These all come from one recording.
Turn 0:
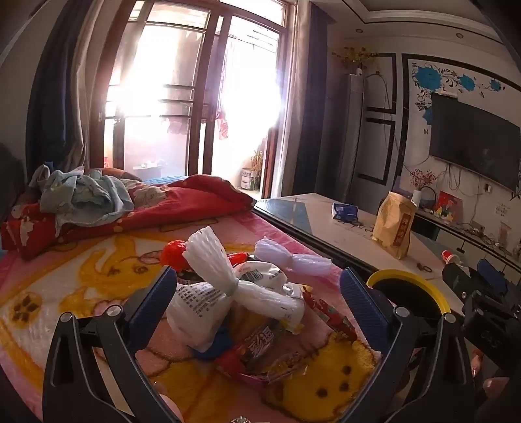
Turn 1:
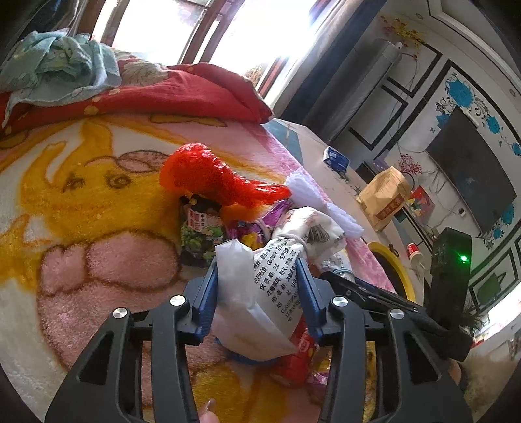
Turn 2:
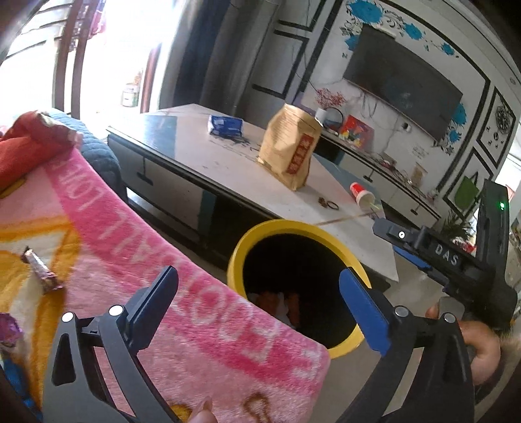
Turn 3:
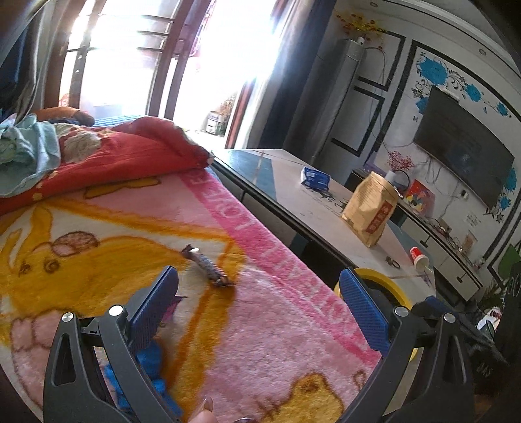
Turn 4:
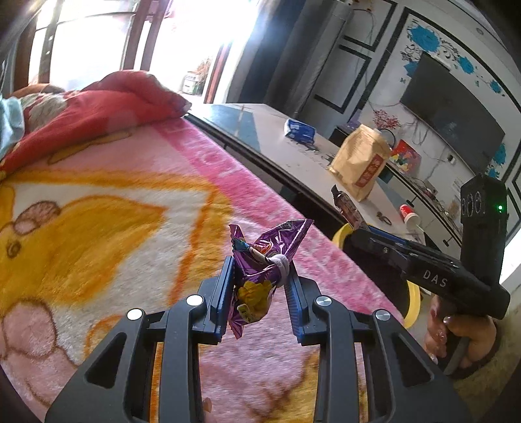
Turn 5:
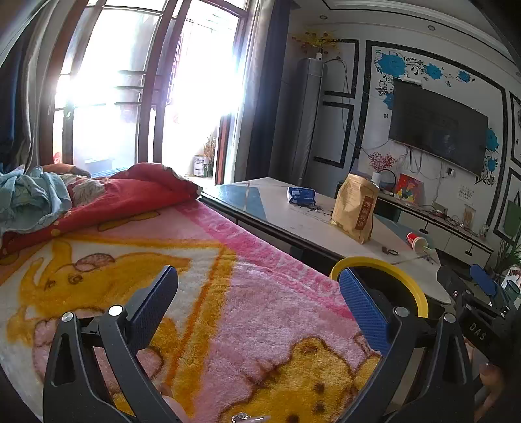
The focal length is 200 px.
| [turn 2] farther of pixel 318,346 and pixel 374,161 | pixel 374,161 |
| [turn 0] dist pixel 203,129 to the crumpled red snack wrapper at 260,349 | 1.73 m |
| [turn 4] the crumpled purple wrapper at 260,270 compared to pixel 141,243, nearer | the crumpled purple wrapper at 260,270 |
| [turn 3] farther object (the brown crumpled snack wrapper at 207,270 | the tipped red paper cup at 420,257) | the tipped red paper cup |
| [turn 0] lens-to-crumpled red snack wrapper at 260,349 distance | 0.18 m |
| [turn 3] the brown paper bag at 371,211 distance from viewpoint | 0.67 m |
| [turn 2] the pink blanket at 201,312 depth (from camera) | 0.17 m |
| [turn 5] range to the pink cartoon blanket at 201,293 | 0.25 m |
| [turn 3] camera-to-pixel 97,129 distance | 0.39 m |
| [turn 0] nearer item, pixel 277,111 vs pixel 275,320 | pixel 275,320 |
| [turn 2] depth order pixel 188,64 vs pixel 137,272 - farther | pixel 188,64 |
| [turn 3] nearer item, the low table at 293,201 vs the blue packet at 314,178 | the low table |
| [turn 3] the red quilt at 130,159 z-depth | 0.33 m |
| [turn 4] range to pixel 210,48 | 1.89 m |
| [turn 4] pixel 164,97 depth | 0.31 m |
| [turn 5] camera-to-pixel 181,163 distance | 2.72 m |
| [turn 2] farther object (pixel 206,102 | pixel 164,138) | pixel 206,102 |
